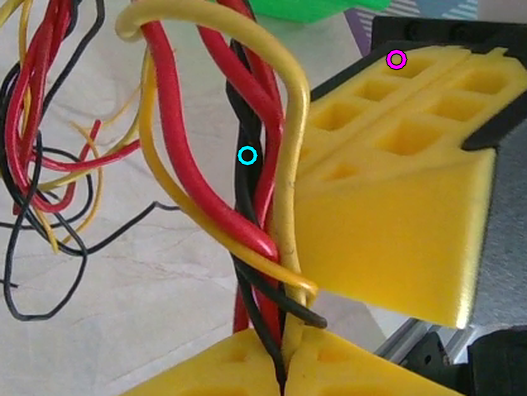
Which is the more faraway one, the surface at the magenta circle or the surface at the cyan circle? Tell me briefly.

The surface at the magenta circle is further away.

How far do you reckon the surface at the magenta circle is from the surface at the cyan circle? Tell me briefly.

Estimated: 0.056 meters.

